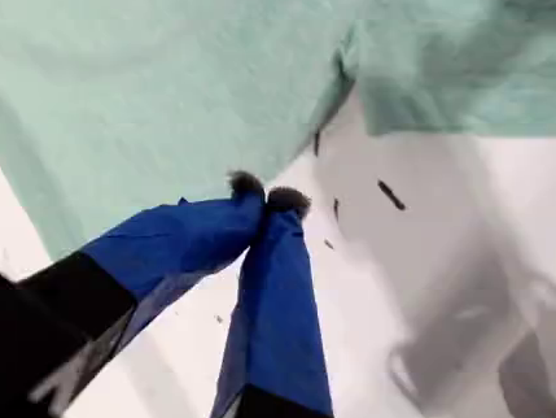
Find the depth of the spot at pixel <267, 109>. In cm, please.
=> 27.7
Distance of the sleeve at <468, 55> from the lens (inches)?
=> 9.0
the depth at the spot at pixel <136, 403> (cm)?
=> 35.8
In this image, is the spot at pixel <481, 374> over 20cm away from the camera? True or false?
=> True.
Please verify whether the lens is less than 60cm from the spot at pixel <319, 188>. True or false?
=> True.
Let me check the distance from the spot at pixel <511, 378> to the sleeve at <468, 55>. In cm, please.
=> 11.9
